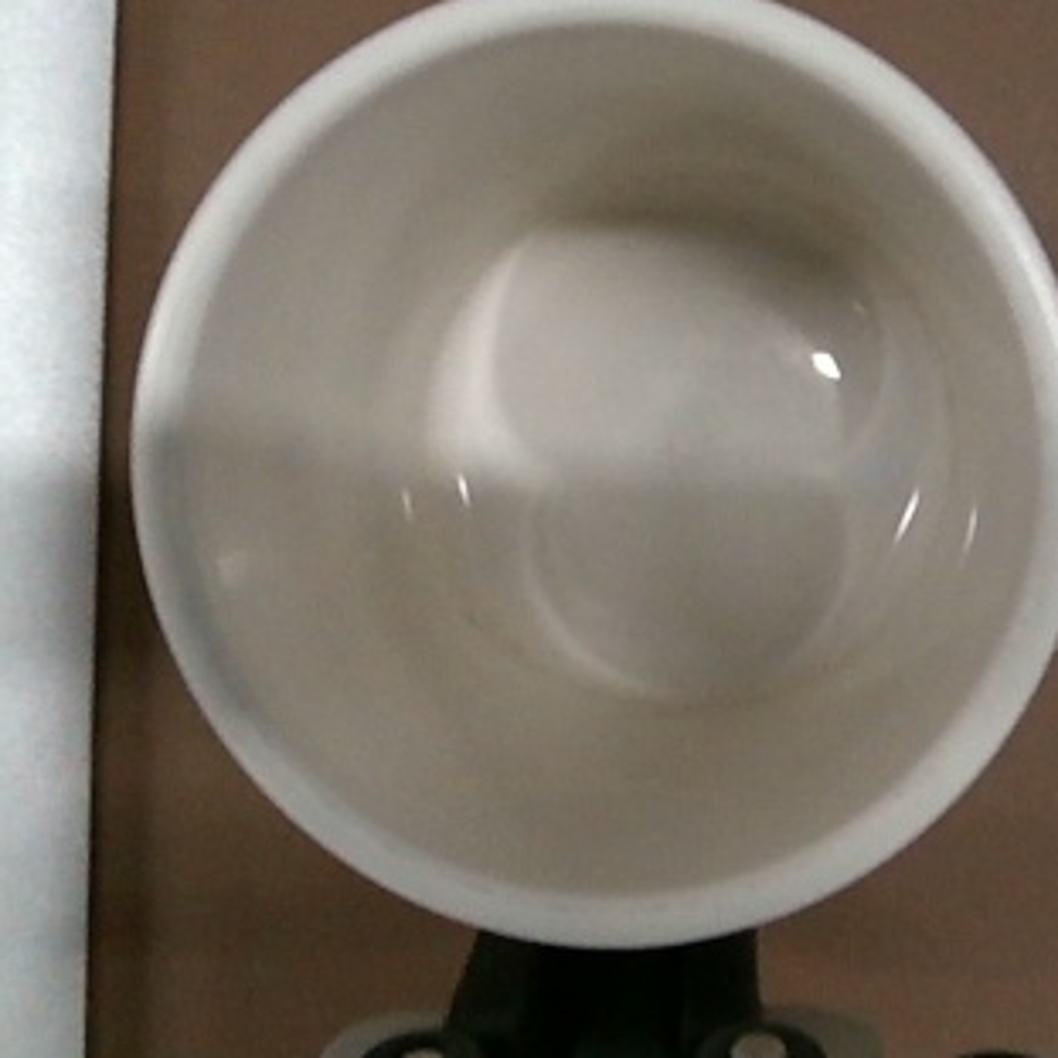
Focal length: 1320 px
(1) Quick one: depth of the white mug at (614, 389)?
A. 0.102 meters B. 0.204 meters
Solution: B
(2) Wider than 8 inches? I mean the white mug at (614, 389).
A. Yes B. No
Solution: B
